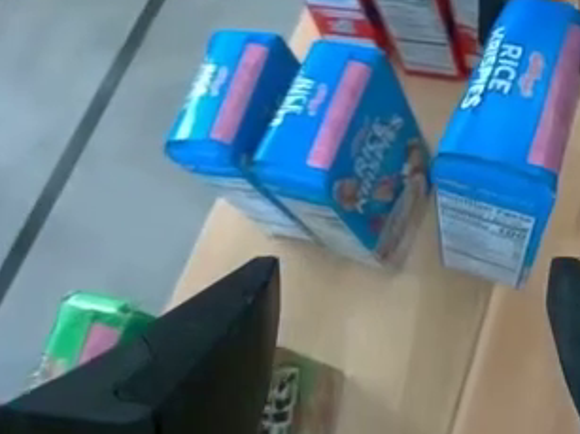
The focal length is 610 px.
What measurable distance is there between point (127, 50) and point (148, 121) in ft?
1.103

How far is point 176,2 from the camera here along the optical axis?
210.7 centimetres

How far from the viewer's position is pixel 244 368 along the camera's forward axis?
8.6 centimetres

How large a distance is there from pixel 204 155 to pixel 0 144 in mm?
2102

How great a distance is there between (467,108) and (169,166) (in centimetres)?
169.4

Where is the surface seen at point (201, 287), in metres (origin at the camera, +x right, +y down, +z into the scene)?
(-0.056, 0.045, 0.411)

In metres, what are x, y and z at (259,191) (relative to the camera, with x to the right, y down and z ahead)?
(-0.014, -0.013, 0.308)

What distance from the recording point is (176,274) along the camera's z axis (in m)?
1.680

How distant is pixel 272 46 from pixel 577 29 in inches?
6.00

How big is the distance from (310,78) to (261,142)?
0.037m

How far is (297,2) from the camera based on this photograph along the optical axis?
1.882 meters

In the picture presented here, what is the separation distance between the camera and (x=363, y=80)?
270mm

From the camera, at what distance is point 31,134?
2127 millimetres

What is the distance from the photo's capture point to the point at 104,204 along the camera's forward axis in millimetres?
1878

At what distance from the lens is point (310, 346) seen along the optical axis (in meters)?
0.366

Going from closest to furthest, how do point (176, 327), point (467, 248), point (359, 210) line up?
point (176, 327), point (467, 248), point (359, 210)

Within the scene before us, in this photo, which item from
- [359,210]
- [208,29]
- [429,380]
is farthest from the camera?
[208,29]

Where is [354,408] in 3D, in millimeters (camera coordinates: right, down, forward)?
(36, 105, 342)

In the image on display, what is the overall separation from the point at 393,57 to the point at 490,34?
0.208m

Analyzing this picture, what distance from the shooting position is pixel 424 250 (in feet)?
1.177

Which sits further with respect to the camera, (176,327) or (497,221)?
(497,221)

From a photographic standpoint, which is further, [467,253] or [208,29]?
[208,29]

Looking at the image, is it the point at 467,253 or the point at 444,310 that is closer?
the point at 467,253
